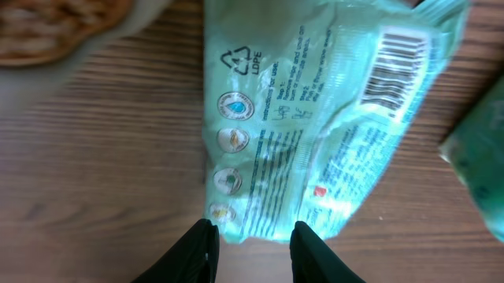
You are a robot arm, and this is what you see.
Is the teal packet located at [349, 40] at a distance of less than 0.03 meters from the tips of the gripper fingers? (yes/no)
Answer: No.
